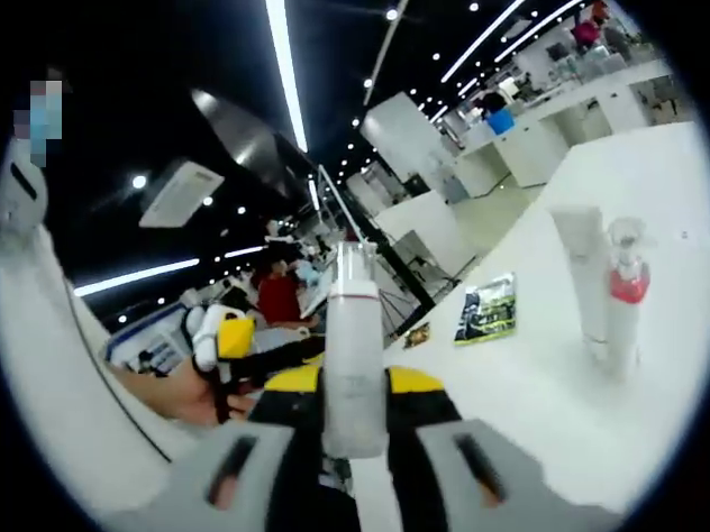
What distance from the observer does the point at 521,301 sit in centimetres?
32.3

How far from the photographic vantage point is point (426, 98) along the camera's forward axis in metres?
4.425

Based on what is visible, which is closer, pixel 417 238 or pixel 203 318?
pixel 203 318

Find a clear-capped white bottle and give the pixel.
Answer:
(354, 355)

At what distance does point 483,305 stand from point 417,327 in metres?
0.165

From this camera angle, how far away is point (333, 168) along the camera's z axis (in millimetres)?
5269

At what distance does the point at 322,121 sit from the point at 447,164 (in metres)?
2.331

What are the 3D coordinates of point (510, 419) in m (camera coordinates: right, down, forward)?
(0.178, 0.177, 0.183)

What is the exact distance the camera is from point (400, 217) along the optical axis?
6.342ft

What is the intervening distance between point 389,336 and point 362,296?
201.2cm

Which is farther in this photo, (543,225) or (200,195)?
(200,195)

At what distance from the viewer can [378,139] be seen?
14.379 ft

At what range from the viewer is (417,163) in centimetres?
407.0

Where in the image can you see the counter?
(555,412)

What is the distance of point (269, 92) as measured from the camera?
7.021 ft

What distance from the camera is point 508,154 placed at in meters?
2.126

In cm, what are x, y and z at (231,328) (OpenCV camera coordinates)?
(-9.6, 4.9, 16.2)

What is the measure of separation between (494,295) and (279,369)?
1.259ft

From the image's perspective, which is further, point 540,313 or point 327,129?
point 327,129
